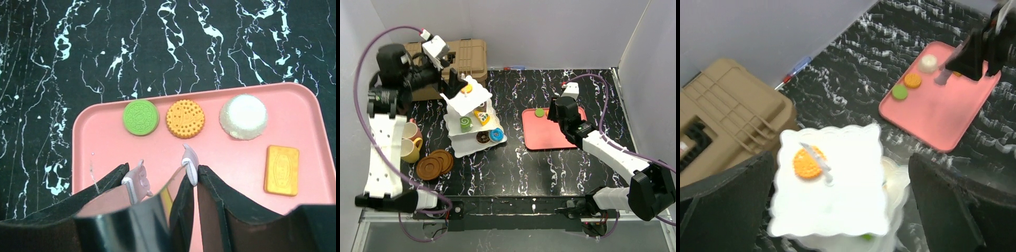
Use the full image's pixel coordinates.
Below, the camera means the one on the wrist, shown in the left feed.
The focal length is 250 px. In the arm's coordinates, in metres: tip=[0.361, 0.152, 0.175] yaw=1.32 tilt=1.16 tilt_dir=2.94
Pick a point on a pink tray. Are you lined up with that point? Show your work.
Pink tray: pixel (305, 173)
Where the gripper would land if it went straight down: (181, 191)
Offset right in the image ~ 0.146 m
Offset up in the image ~ 0.018 m
Image right, in the arm's axes = (cos(yaw), sin(yaw)) = (cos(1.32), sin(1.32)) = (0.248, 0.969)
Image up, in the arm's axes = (-sin(yaw), cos(yaw)) = (-0.969, 0.248)
Move = offset right * image right + offset up * image up = 0.146 * (0.248, 0.969) + 0.018 * (-0.969, 0.248) = (0.019, 0.146) m
Target = tip + move = (0.361, 0.152) + (0.019, 0.146) = (0.380, 0.298) m
Length of the move = sqrt(0.019**2 + 0.146**2) = 0.147 m
Lined up (within 0.02 m)? 0.147 >= 0.02, so no
